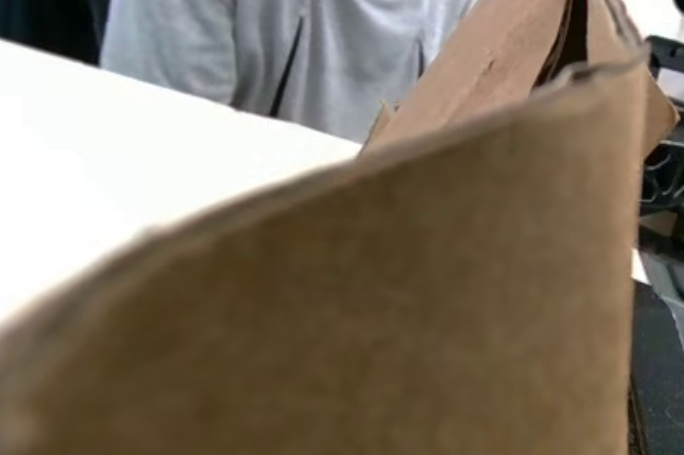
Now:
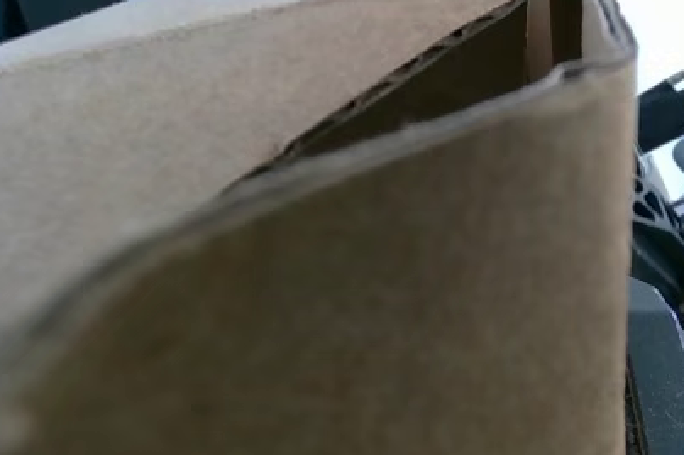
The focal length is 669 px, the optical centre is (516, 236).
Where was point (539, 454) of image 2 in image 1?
moved
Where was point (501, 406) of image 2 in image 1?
moved
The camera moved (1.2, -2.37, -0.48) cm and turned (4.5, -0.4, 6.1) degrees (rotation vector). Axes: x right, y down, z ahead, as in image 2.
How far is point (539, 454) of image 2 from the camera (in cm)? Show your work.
In image 1: it moved, so can't triangulate
Depth ≈ 8.4 cm
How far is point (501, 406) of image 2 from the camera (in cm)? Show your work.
In image 1: it moved, so can't triangulate
Depth ≈ 8.3 cm
